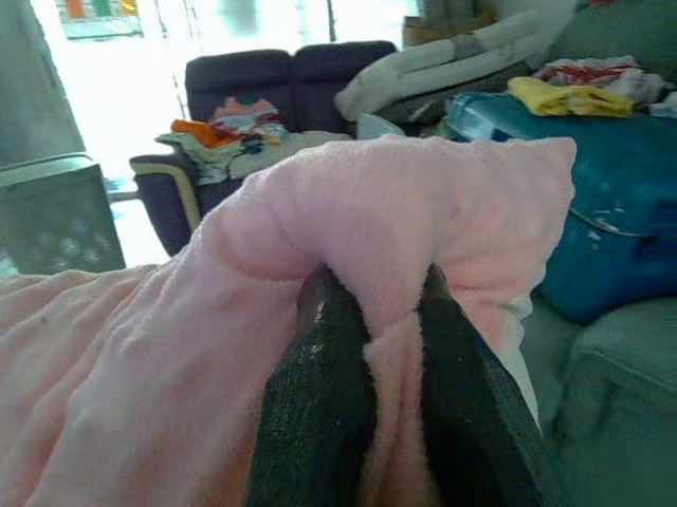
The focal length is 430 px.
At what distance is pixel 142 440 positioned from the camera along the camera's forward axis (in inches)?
3.32

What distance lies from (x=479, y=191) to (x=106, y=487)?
104mm

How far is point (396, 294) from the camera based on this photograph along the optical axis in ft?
0.223

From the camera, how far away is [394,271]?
6.9 centimetres

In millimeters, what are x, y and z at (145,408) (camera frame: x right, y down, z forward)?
(-39, 32, 88)

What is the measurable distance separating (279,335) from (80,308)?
11.6cm

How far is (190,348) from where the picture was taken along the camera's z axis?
94 millimetres

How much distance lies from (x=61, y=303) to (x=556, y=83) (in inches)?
53.64

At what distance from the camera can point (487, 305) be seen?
0.122 metres

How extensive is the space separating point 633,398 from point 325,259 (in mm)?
662

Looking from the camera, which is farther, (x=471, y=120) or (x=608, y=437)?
(x=471, y=120)

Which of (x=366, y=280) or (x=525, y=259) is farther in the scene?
(x=525, y=259)

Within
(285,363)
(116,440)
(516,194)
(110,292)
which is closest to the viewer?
(285,363)

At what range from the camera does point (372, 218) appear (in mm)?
74

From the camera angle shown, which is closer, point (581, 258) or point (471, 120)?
point (581, 258)

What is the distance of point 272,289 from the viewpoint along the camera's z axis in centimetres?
9.9

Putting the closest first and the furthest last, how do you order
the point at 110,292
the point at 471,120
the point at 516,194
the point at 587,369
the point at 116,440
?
the point at 116,440, the point at 516,194, the point at 110,292, the point at 587,369, the point at 471,120

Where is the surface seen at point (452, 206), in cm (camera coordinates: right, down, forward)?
(2.6, -1.1, 9.7)

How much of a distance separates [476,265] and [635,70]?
1.187m

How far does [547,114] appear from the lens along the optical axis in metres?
0.819

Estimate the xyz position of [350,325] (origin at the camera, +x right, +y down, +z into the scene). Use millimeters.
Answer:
(2, 11, 65)

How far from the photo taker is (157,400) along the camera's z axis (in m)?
0.088
